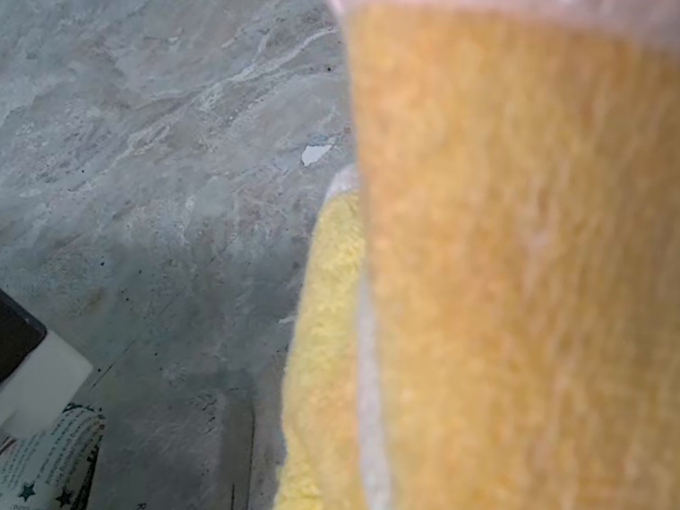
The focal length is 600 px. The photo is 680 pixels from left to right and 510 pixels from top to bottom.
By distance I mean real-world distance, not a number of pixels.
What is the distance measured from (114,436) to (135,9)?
373 mm

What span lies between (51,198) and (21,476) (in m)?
0.215

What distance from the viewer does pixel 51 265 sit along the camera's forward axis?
1.464 feet

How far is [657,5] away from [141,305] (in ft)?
1.254

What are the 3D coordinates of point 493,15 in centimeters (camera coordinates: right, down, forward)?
(1.4, -2.0, 5.4)

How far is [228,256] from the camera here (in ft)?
1.300

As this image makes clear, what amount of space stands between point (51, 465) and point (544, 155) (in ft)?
1.114

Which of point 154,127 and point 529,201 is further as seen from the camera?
point 154,127

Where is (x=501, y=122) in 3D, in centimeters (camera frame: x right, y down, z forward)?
(1.5, -1.1, 5.3)

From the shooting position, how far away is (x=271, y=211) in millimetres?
403

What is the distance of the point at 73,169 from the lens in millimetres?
491

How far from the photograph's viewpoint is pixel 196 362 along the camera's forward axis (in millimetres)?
361

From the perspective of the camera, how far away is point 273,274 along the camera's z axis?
0.376 m

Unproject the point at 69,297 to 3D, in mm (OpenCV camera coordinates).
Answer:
(-169, 27, 426)

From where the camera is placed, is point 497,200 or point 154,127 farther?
point 154,127

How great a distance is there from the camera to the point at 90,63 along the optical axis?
1.825 ft

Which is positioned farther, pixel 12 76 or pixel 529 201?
pixel 12 76

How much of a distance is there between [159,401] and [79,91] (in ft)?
0.964

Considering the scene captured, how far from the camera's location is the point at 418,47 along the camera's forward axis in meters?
0.058

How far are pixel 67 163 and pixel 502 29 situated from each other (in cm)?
49.5

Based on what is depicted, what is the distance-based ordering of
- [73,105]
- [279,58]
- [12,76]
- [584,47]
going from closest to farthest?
[584,47] → [279,58] → [73,105] → [12,76]

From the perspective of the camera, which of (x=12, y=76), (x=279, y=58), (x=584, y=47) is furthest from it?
(x=12, y=76)

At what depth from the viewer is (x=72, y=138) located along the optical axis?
0.512 m
